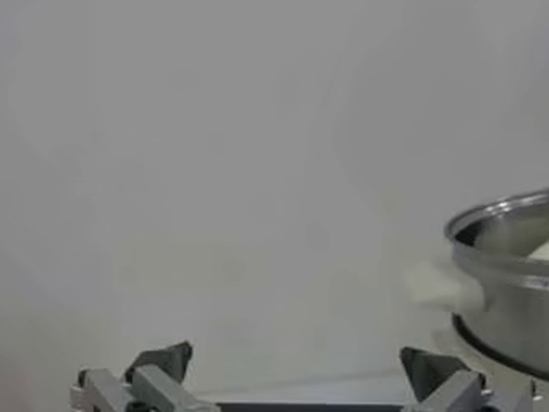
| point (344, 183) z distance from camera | 63.2 cm |
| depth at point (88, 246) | 69.0 cm |
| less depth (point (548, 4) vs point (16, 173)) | point (548, 4) |
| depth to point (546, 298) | 29.3 cm |
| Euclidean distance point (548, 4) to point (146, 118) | 46.9 cm |
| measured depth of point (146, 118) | 65.1 cm |
